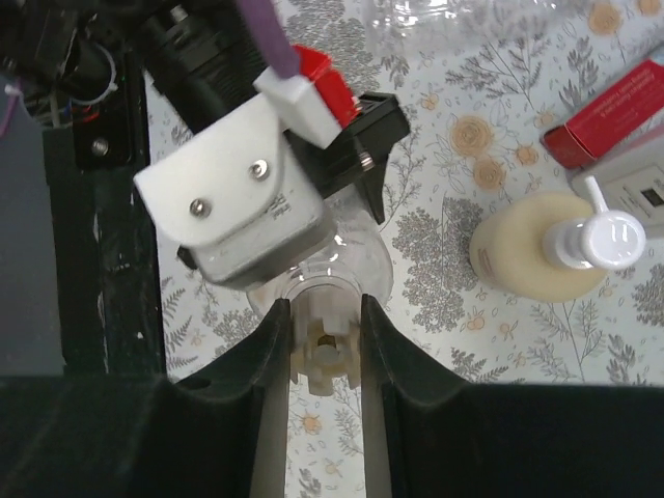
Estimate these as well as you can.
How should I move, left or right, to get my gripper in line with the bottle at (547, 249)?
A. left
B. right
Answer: B. right
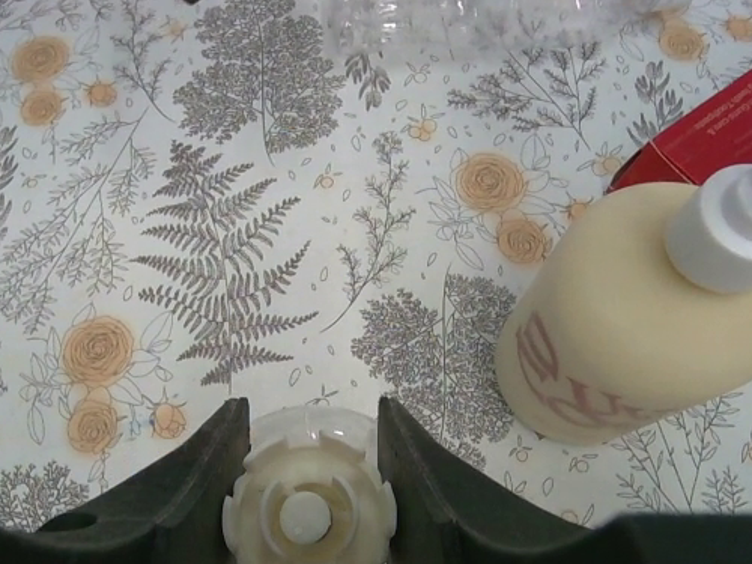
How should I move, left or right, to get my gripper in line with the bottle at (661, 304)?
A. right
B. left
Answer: A. right
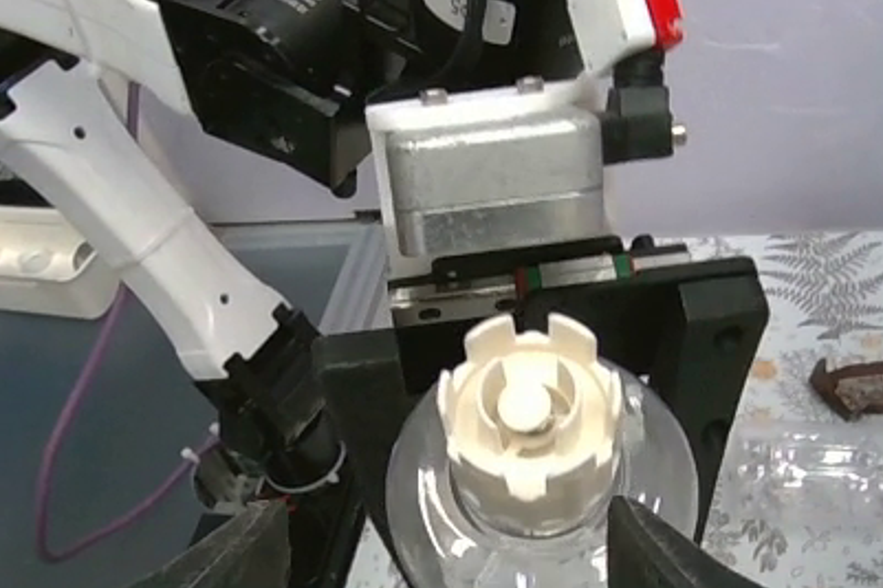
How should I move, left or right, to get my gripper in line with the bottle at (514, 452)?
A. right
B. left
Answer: A. right
